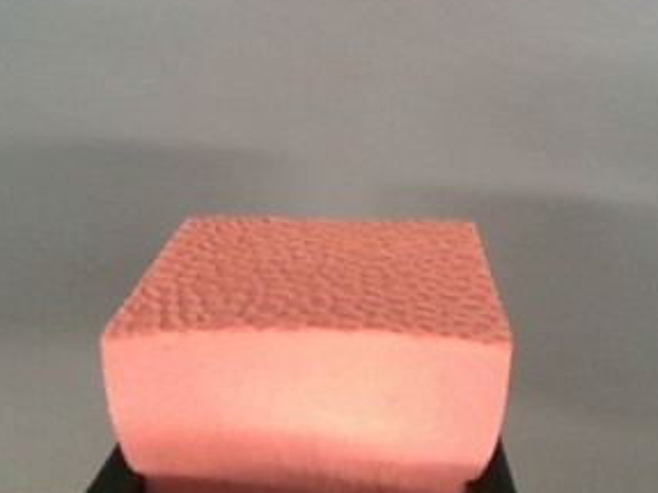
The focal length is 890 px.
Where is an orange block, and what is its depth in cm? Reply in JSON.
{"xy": [308, 372], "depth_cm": 13.4}
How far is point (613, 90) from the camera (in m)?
0.289
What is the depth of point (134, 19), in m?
0.288
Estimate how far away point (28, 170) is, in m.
0.298
